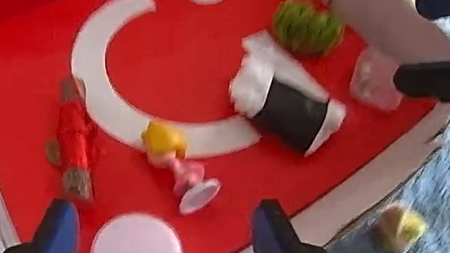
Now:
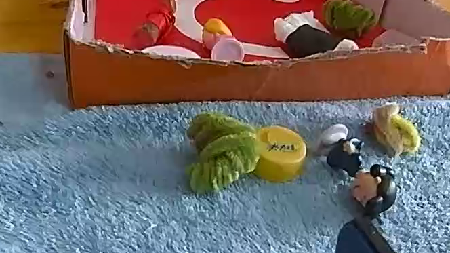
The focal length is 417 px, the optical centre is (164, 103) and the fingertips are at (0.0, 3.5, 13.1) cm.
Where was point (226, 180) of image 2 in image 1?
out of view
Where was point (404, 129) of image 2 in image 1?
[413, 229]
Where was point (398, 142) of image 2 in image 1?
[405, 244]
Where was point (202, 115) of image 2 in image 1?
out of view
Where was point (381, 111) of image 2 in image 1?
[390, 218]
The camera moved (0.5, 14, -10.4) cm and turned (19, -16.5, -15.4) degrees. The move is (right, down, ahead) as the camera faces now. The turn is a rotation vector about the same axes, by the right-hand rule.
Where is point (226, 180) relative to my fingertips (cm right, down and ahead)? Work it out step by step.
Match in image 1: out of view, so can't triangulate
Estimated depth ≈ 18.6 cm
Right of the camera = (x - centre x) * depth / focal length = (226 - 164) * 18.6 / 417 = 2.8 cm
Down from the camera = (y - centre y) * depth / focal length = (180 - 103) * 18.6 / 417 = 3.4 cm
Offset = (right, down, depth) - fingertips = (2.8, 3.4, 18.6) - (0.0, 3.5, 13.1) = (2.8, -0.1, 5.5) cm
Would closing now pinch that exact spot? no
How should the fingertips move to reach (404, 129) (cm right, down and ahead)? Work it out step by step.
Match in image 1: (413, 229)
Lens distortion: too large to triangulate
Estimated depth ≈ 21.2 cm
Right of the camera ≈ 13.9 cm
Down from the camera ≈ 1.5 cm
Offset = (right, down, depth) - fingertips = (13.9, 1.5, 21.2) - (0.0, 3.5, 13.1) = (13.9, -2.0, 8.1) cm
Would closing now pinch that exact spot? no
